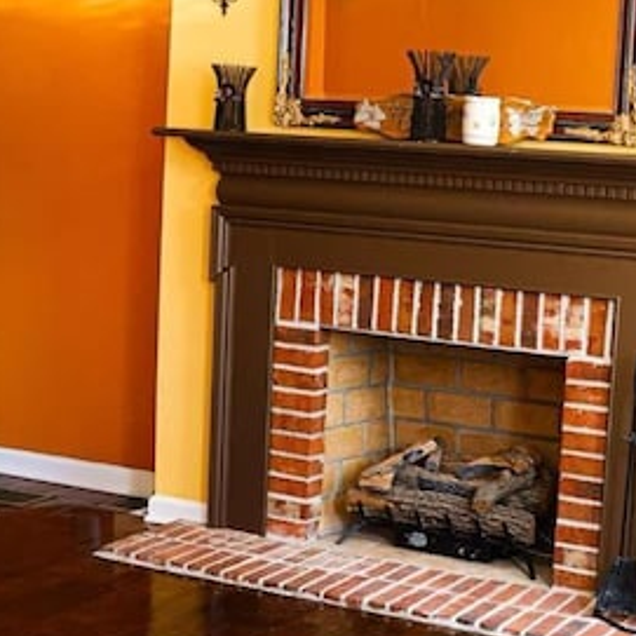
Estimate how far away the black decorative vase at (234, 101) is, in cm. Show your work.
Opposite edges: (234, 64), (229, 131)
Real size ≈ 20.2 cm
Apparent size = √((234 - 229)² + (131 - 64)²) = 67 px
Focal length ≈ 1560 px
Depth = focal length × real size / apparent size = 1560 × 20.2 / 67 = 470.3 cm
